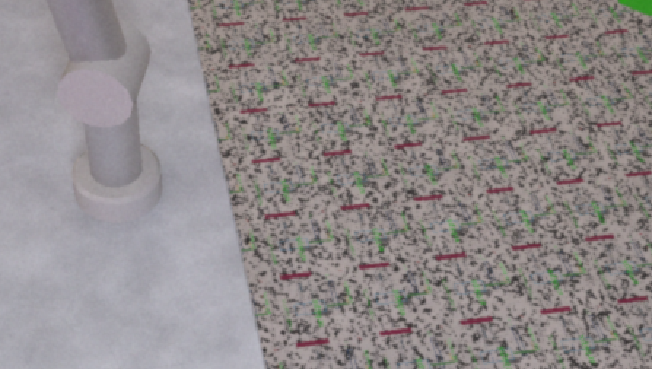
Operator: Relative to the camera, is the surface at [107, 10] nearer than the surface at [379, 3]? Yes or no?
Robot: Yes
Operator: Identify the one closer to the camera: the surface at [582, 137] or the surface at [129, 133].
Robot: The surface at [129, 133]
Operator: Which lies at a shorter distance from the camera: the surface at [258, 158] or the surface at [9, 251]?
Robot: The surface at [9, 251]
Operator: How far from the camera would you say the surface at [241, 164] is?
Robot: Approximately 2.14 meters
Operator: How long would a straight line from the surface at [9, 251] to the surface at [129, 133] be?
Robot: Approximately 0.17 meters
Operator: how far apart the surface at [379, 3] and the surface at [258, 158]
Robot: Approximately 0.65 meters
